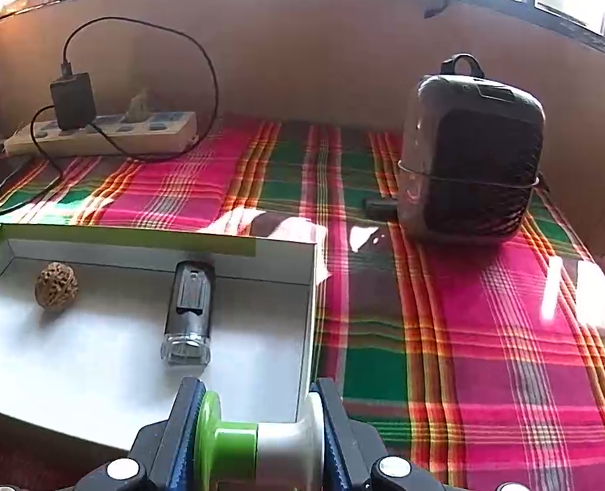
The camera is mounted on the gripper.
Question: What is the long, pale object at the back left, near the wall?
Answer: It's a power strip with a black adapter plugged in.

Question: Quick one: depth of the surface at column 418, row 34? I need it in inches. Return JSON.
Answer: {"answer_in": 17.4}

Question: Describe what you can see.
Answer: My gripper is holding a green and white spool in front of a shallow box with a brown ball and a dark cylindrical device in it, on a colourful plaid cloth with a dark speaker-like object and a power strip behind.

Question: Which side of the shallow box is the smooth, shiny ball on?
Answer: The left, but it's rough and brown.

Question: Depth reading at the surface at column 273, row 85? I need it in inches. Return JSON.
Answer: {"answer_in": 19.7}

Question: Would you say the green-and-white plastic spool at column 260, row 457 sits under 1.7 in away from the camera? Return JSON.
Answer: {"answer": false}

